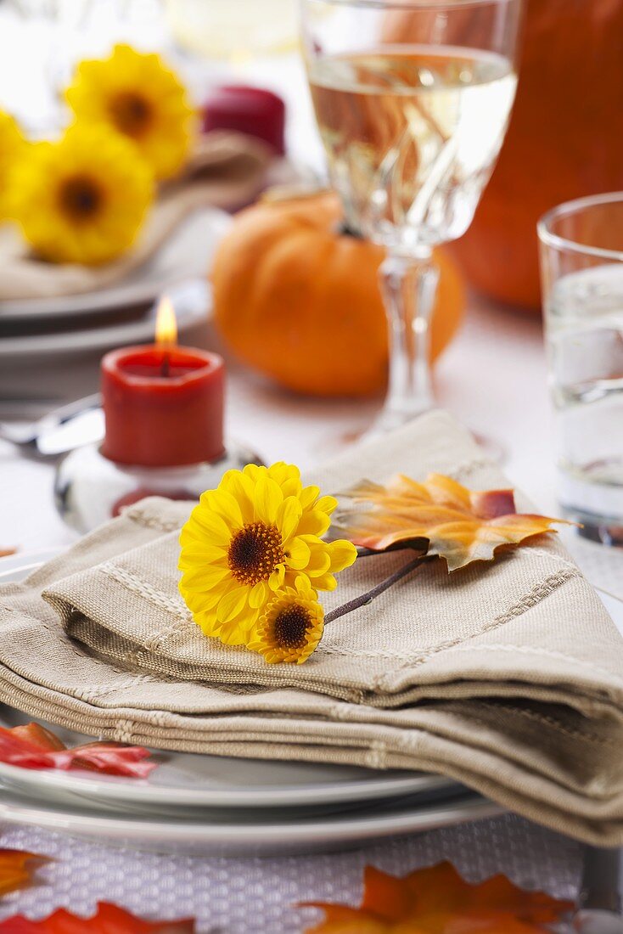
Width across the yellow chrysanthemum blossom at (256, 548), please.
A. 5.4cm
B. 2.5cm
A. 5.4cm
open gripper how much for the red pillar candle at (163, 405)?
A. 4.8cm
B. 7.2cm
A. 4.8cm
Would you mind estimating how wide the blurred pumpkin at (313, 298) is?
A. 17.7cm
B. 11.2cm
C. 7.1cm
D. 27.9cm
B. 11.2cm
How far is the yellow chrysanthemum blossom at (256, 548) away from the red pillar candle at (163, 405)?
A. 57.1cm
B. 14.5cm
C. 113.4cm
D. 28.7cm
B. 14.5cm
